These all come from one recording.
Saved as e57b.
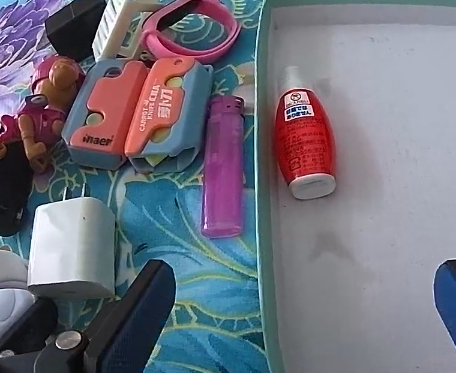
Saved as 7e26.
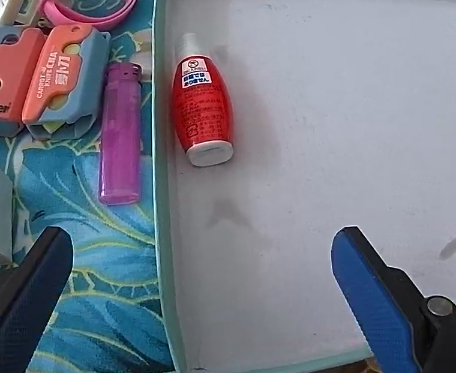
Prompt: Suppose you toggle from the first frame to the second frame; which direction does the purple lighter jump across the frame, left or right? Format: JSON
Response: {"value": "left"}

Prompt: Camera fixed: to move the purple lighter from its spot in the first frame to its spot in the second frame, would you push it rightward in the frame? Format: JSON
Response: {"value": "no"}

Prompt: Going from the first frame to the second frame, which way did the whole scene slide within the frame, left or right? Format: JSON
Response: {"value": "left"}

